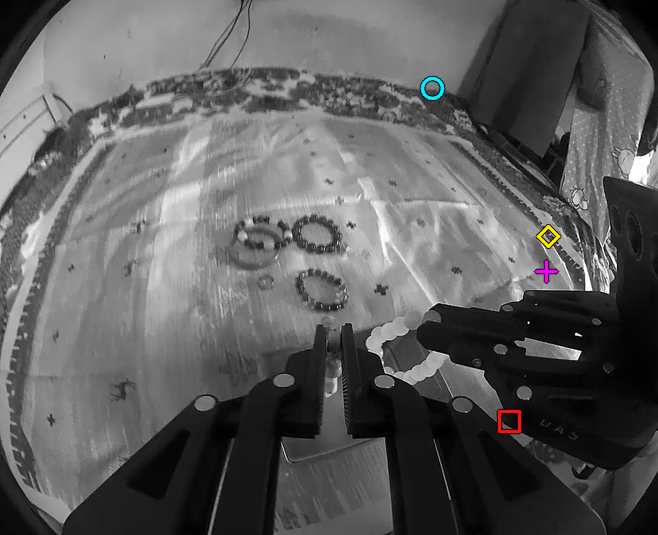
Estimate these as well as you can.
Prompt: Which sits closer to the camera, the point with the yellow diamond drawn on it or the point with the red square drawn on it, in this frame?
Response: The point with the red square drawn on it

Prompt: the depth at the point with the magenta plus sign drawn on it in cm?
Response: 43.6 centimetres

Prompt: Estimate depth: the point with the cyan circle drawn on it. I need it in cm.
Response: 95.8 centimetres

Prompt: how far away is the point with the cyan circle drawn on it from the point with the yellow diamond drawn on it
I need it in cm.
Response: 92.7 centimetres

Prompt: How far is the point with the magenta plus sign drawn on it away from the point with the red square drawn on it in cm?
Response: 56.4 centimetres

